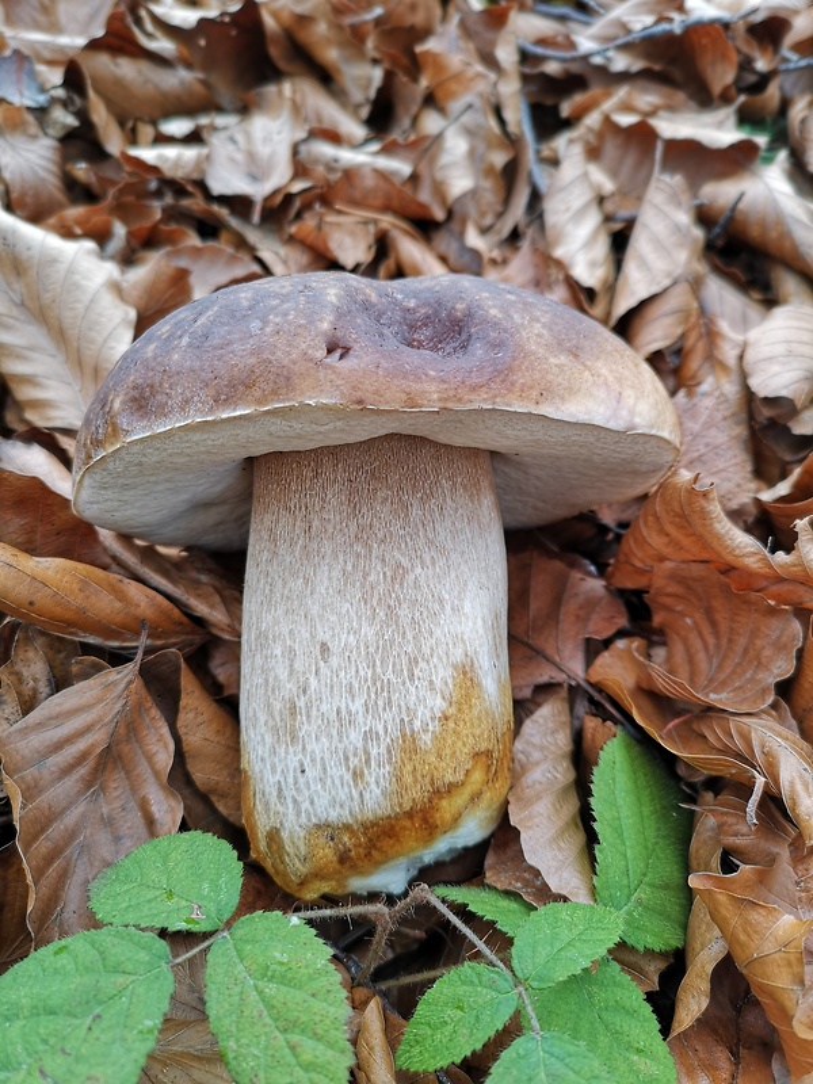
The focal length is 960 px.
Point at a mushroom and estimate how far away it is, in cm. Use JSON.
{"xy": [367, 531], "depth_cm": 23.9}
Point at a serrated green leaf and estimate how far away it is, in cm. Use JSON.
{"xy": [640, 844], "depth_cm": 22.4}
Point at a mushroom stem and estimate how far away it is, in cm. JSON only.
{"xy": [374, 660], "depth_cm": 23.0}
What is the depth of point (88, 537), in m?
0.277
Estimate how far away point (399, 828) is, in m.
0.226
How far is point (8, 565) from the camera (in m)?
0.240
